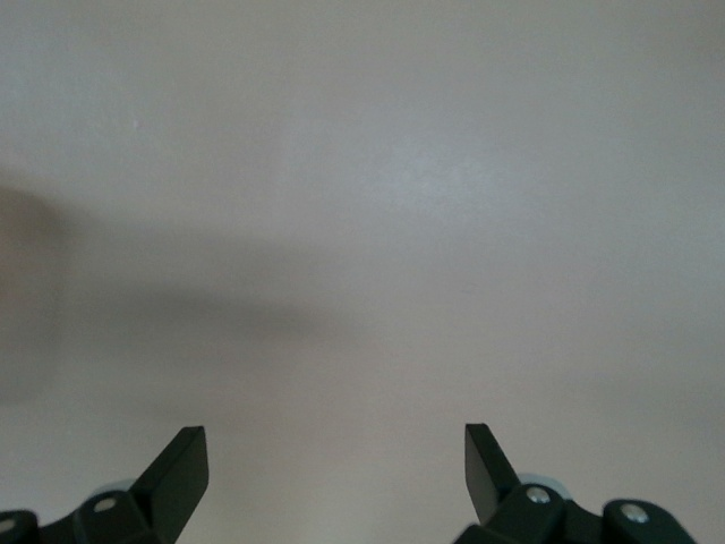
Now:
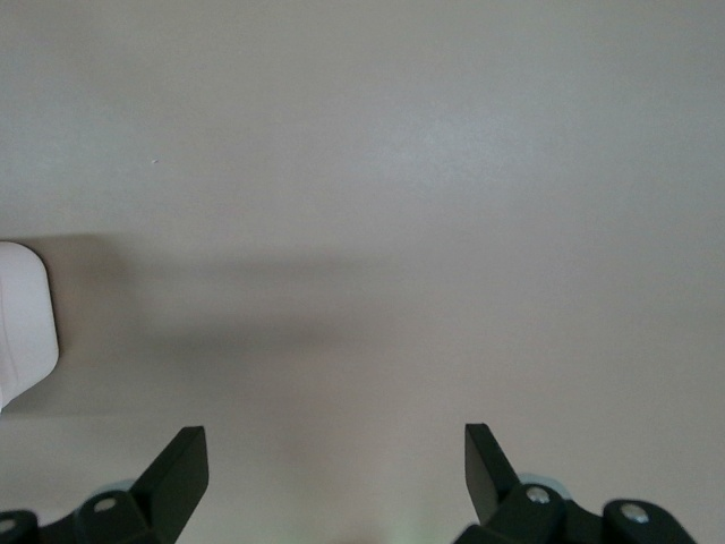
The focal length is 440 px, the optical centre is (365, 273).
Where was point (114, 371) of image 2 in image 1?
[31, 357]
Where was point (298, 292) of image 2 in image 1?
[273, 308]
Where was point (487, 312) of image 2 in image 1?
[475, 368]
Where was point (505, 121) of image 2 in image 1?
[537, 171]
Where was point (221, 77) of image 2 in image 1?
[238, 47]
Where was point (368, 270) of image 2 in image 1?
[358, 298]
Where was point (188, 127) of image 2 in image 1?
[186, 94]
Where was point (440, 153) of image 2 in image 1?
[462, 188]
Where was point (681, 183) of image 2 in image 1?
[695, 273]
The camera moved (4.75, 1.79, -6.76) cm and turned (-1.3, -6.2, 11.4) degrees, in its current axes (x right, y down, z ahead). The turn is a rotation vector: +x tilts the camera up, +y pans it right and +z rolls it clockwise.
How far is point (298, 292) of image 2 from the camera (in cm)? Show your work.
In image 1: (273, 308)
Lens distortion: small
Corrected for the turn = (273, 308) rotated by (1.3, 6.2, -11.4) degrees = (329, 310)
Parallax in x = 329 - 298 = 31 px
Pixels from centre = 329 - 365 = -36 px
Depth = (focal length × move right - pixels from centre × move ahead) / parallax = (440 × 4.75 - (-36) × (-6.76)) / 31 = (2090 - 243.36) / 31 = 1846.64 / 31 = 59.6 cm
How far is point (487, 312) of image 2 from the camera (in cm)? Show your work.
In image 1: (475, 368)
Lens distortion: small
Corrected for the turn = (475, 368) rotated by (1.3, 6.2, -11.4) degrees = (543, 332)
Parallax in x = 543 - 487 = 56 px
Pixels from centre = 543 - 365 = 178 px
Depth = (focal length × move right - pixels from centre × move ahead) / parallax = (440 × 4.75 - 178 × (-6.76)) / 56 = (2090 - (-1203.28)) / 56 = 3293.28 / 56 = 58.8 cm
